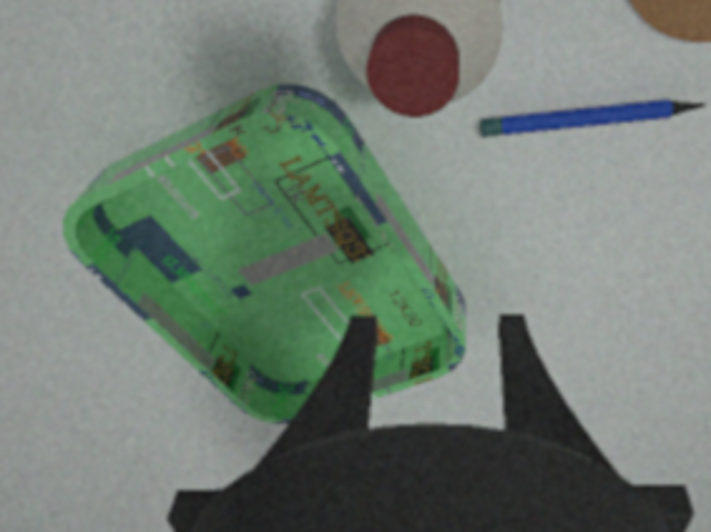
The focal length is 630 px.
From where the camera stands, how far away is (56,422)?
0.580 meters

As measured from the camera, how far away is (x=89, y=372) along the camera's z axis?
534 mm

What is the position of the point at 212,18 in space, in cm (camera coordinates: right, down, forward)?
(-7.1, -12.8, 34.0)

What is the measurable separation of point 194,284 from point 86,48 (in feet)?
0.534

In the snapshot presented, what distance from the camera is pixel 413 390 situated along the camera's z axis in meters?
0.504

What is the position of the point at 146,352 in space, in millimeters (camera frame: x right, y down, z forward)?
(-151, 64, 511)

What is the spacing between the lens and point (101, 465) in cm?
61.4

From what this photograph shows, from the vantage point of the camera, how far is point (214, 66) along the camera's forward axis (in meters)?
0.356

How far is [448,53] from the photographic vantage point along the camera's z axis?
0.632ft

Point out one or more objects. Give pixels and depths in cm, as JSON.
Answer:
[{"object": "tray", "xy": [270, 252], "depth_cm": 43.0}, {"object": "pen", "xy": [584, 116], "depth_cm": 33.0}, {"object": "bottle", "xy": [418, 6], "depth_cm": 20.3}]

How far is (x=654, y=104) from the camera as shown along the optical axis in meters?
0.321

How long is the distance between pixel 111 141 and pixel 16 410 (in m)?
0.291

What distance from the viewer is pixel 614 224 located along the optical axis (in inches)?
15.03
